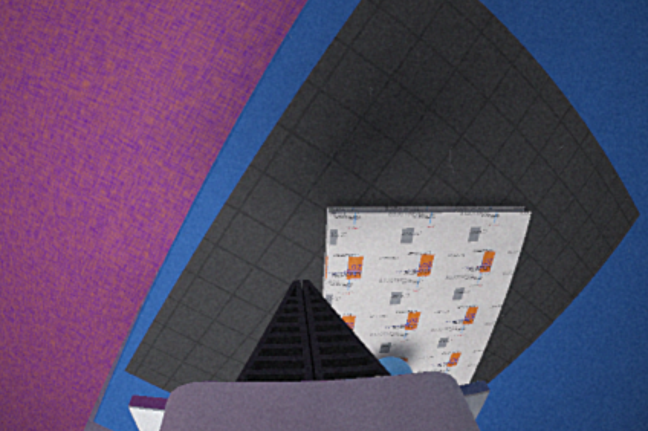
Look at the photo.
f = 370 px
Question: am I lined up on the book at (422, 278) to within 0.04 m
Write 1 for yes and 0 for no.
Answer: 0

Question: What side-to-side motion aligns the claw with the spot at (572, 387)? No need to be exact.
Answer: 0.36 m right or so.

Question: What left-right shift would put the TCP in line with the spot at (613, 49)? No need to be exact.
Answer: From here, 0.24 m right.

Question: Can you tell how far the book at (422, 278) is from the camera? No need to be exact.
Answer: It's 0.24 m away.

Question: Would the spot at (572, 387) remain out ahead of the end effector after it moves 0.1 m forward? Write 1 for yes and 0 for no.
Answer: 0

